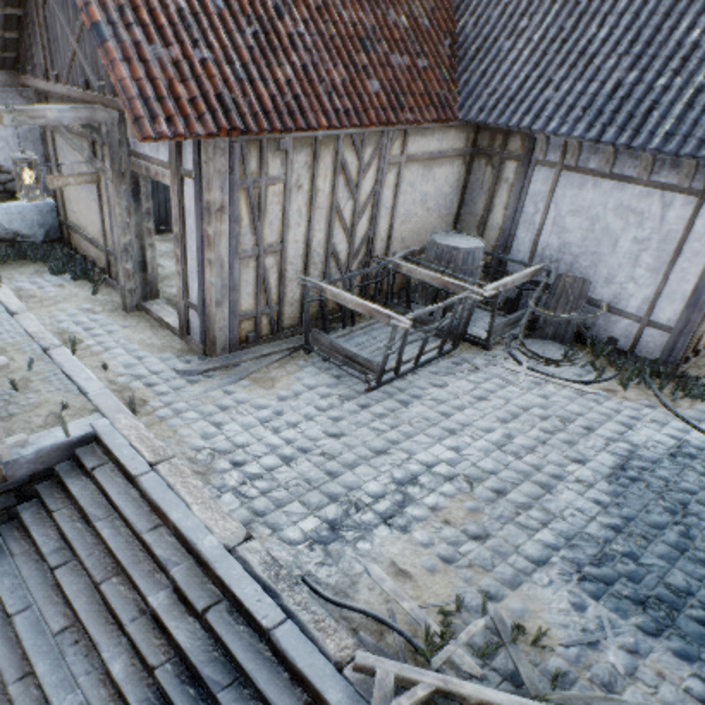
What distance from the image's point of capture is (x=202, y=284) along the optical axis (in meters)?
7.36

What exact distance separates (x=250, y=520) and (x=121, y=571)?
1385 millimetres

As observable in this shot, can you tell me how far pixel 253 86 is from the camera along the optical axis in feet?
22.5

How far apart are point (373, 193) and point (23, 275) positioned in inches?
256

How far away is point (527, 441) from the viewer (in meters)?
6.95

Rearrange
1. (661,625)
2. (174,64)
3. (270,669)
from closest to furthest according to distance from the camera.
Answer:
(270,669) → (661,625) → (174,64)

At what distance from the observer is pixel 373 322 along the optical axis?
9115 millimetres

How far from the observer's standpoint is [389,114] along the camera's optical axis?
8.20m

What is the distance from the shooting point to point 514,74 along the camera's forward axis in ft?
29.7

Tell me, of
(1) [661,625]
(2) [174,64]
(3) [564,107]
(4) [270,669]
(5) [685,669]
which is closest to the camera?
(4) [270,669]

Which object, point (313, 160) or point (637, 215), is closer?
point (313, 160)

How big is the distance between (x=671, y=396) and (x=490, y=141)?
4.92 m

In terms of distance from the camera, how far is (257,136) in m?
6.81

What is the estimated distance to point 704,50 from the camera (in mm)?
7794

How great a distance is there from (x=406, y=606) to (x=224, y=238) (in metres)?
4.85

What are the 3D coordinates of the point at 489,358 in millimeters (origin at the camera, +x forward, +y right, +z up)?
(8808, 2016, -148)

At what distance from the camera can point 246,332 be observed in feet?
26.1

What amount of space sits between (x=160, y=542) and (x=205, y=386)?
2.62m

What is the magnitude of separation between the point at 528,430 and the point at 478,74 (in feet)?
18.6

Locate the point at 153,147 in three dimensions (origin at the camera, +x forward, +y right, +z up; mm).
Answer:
(7365, -2672, 2693)

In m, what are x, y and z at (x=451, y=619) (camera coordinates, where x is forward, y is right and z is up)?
(4.34, 0.78, -2.16)

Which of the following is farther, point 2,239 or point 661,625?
point 2,239

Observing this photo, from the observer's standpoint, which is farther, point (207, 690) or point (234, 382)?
point (234, 382)
